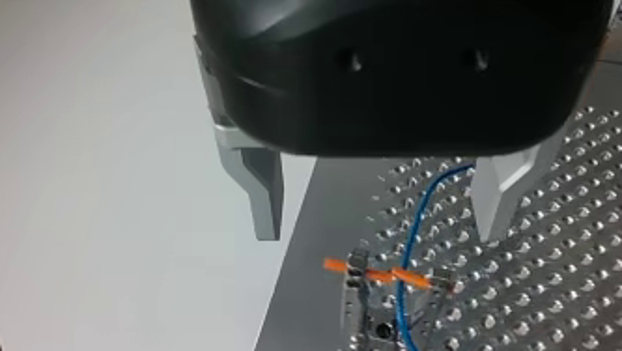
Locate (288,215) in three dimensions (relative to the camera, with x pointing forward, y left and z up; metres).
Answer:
(0.398, 0.016, -0.028)

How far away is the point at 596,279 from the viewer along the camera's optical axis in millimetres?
355

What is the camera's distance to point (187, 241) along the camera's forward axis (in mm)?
386

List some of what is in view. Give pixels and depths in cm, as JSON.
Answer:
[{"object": "clip post", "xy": [372, 336], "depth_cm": 20.4}, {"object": "orange-tabbed clip", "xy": [376, 277], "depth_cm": 17.6}]

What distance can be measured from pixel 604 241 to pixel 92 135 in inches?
15.19

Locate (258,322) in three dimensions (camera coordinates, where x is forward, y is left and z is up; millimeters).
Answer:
(345, 32, -89)

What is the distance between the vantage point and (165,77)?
50.3cm

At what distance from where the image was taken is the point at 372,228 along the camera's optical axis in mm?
385

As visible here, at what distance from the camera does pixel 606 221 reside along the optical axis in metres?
0.385

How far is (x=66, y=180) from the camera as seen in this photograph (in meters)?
0.427

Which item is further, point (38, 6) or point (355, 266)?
point (38, 6)

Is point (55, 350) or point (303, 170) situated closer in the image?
point (55, 350)

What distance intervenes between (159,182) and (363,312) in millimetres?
265

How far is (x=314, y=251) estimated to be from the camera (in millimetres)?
375

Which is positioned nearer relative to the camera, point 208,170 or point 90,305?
point 90,305

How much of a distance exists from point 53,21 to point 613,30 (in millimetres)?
526

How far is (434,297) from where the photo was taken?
17.3 centimetres

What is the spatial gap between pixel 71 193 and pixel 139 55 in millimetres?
159
